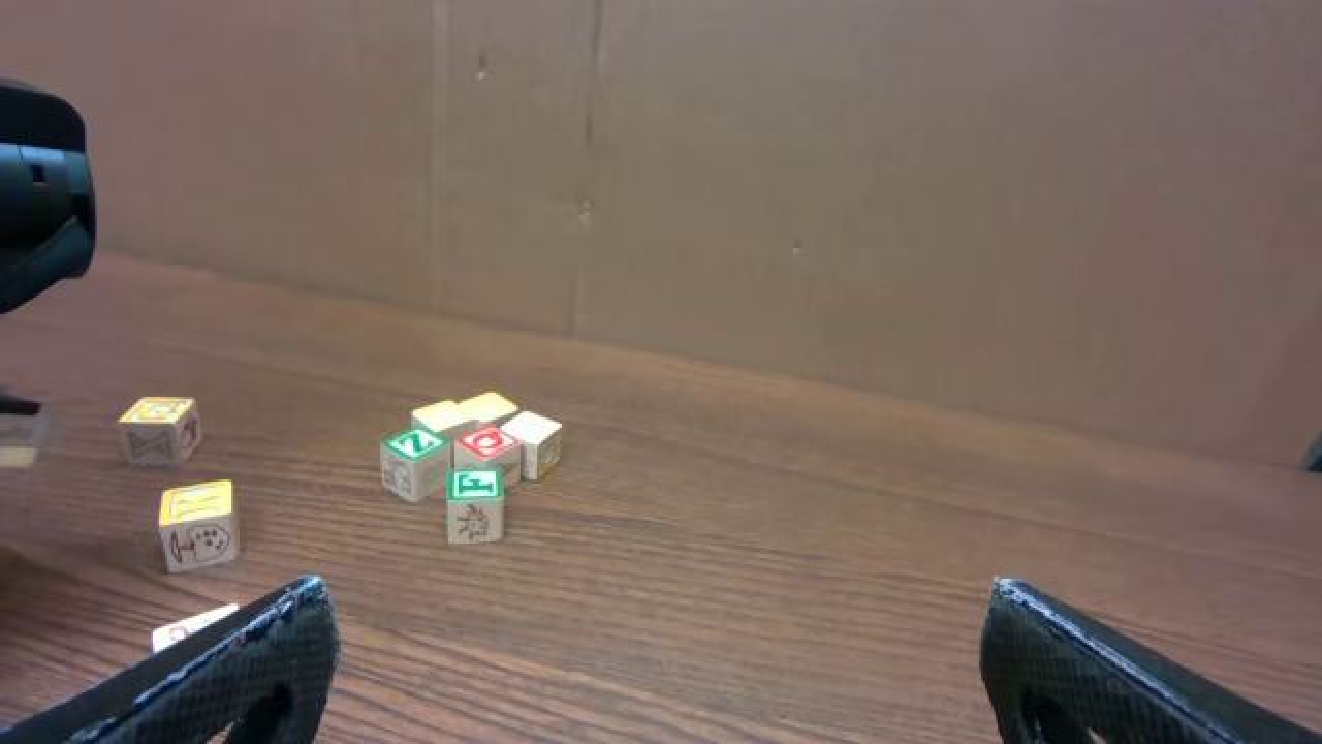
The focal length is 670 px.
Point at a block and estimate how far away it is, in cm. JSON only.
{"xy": [199, 517], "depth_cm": 32.5}
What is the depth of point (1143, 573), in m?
0.437
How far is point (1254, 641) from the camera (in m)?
0.392
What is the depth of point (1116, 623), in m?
0.391
